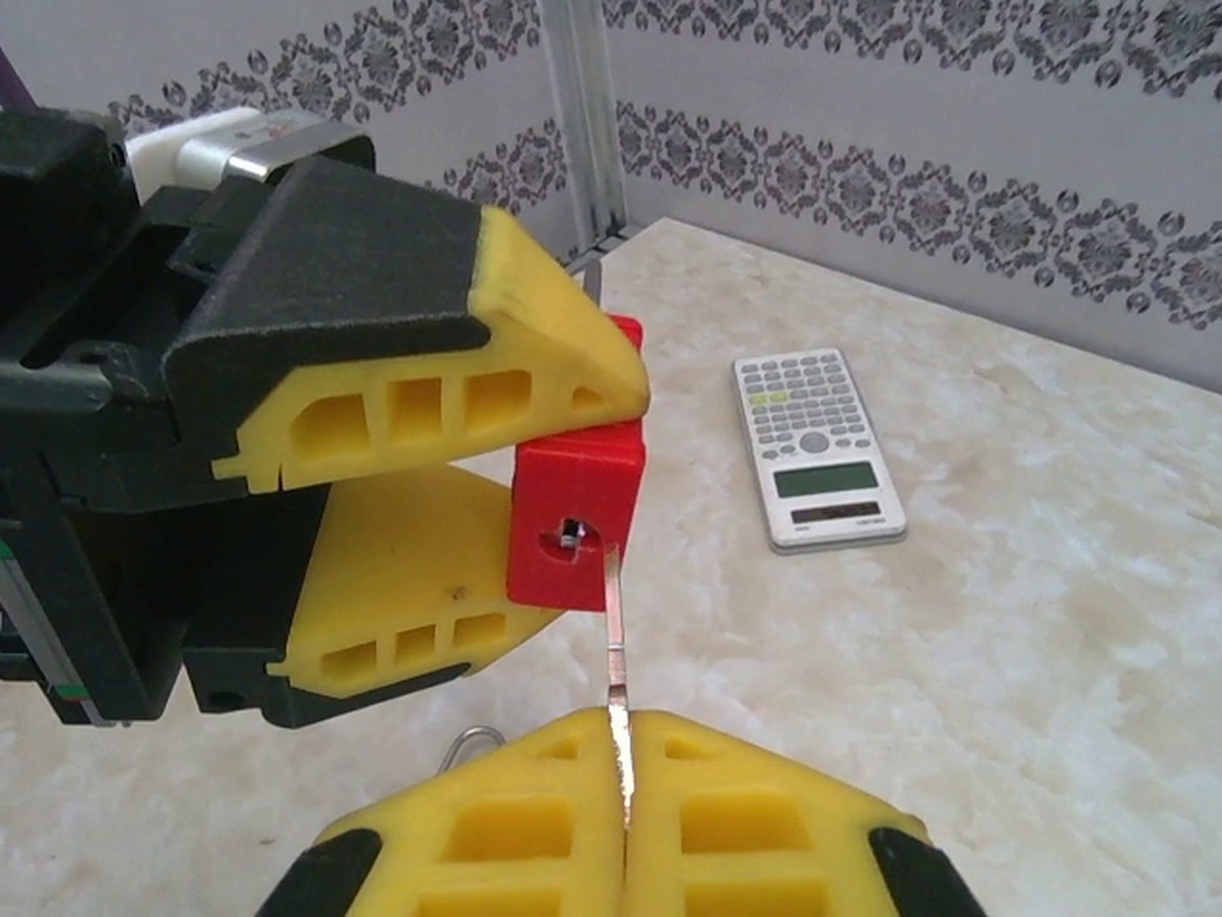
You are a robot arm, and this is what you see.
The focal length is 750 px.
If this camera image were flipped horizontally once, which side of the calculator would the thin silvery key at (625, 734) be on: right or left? right
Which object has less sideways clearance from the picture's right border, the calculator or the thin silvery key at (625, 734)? the calculator
